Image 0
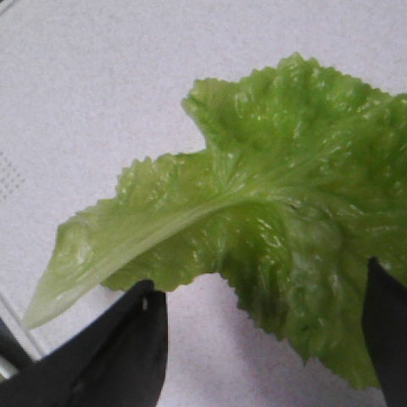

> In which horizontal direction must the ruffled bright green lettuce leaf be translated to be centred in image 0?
left
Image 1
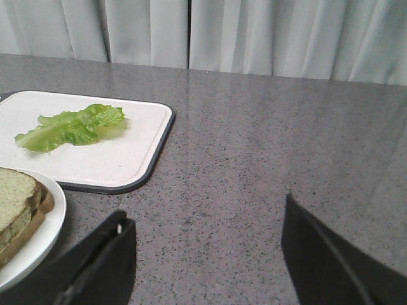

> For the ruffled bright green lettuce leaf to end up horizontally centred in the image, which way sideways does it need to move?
right
